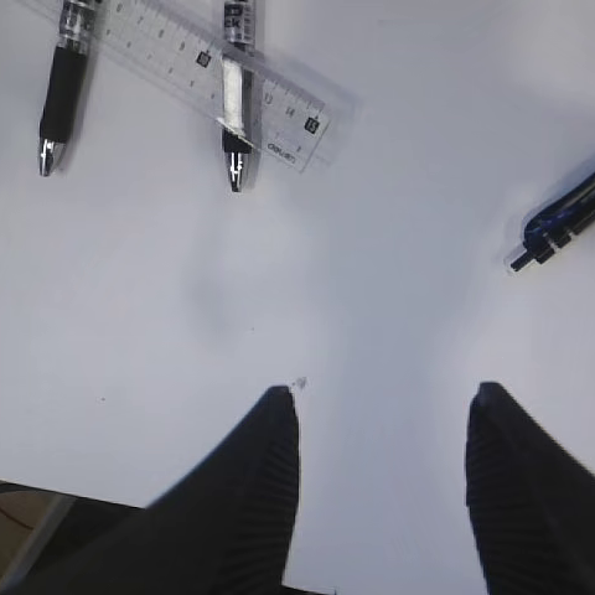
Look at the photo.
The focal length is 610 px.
How far is the pen near (67, 73) in front of your fingers, counting only the gripper's forward direction?
(1) 16.4 centimetres
(2) 7.7 centimetres
(3) 3.6 centimetres
1
Check: the pen near (67, 73) lies to the left of the end effector?
(1) Yes
(2) No
1
Determine, in the wrist camera frame, whether the TCP must shift up or down to point straight at the pen near (67, 73).
(1) down
(2) up
2
For the ruler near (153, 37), give the up-or-down offset from the gripper's boresight in the wrist image.
(1) 5.8 centimetres down
(2) 5.8 centimetres up
2
How far does the ruler lie from the point of view of this shot?
(1) 24.1 centimetres
(2) 12.6 centimetres
1
Operator question: is the ruler to the gripper's left in this view?
(1) No
(2) Yes
2
